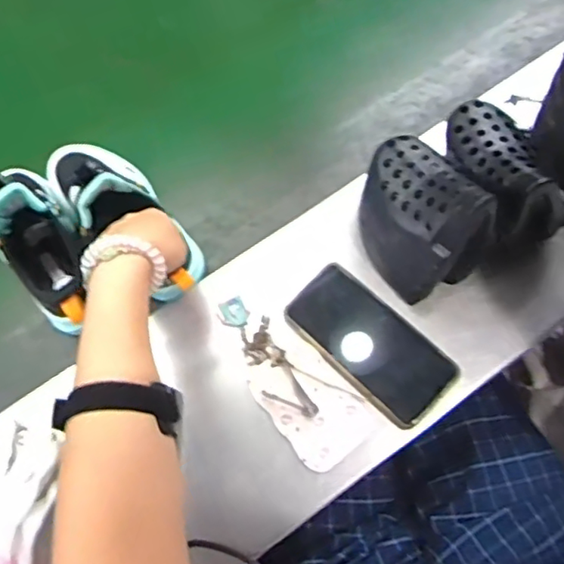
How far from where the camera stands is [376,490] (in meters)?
0.58

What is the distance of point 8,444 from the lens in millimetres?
521

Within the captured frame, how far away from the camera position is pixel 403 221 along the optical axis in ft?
1.65

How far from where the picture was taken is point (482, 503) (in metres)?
0.56

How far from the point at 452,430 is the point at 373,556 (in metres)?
0.15

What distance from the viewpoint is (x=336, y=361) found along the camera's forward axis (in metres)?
0.53

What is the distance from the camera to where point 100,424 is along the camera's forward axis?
35.6 centimetres

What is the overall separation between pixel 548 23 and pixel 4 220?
64.5 cm

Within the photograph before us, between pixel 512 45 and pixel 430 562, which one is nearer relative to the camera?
pixel 430 562

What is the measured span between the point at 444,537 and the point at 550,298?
0.25 metres

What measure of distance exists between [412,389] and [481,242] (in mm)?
142

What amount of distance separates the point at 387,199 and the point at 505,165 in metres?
0.10

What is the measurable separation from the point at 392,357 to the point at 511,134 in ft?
0.73

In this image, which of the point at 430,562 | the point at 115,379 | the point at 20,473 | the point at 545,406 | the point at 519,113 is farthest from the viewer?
the point at 545,406

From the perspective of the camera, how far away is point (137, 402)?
0.38 meters

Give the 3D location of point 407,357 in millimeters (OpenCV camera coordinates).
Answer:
(114, 68, 526)

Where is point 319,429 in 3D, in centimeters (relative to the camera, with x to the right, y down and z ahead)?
(3.3, 13.0, 51.2)

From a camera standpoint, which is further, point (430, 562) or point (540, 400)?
point (540, 400)

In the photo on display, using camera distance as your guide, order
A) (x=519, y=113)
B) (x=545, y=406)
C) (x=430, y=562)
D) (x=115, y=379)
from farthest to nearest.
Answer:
(x=545, y=406) → (x=519, y=113) → (x=430, y=562) → (x=115, y=379)

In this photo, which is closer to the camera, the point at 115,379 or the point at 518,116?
the point at 115,379

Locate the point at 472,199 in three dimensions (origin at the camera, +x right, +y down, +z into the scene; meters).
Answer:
(0.153, -0.066, 0.466)

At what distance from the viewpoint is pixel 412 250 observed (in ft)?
1.67

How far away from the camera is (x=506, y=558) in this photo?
1.765 feet
